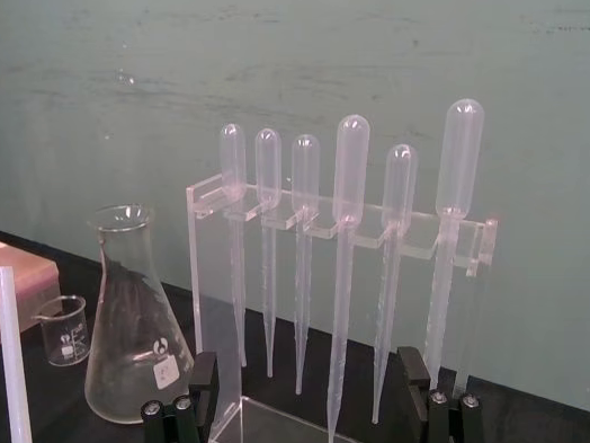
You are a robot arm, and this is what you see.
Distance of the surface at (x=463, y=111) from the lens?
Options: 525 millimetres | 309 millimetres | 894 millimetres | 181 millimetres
181 millimetres
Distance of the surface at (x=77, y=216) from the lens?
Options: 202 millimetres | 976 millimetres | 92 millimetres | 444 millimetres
976 millimetres
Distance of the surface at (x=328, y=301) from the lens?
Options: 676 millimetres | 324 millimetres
676 millimetres
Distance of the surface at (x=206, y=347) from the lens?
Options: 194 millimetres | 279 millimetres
279 millimetres
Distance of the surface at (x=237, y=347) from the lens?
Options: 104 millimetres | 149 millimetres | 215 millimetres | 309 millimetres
309 millimetres
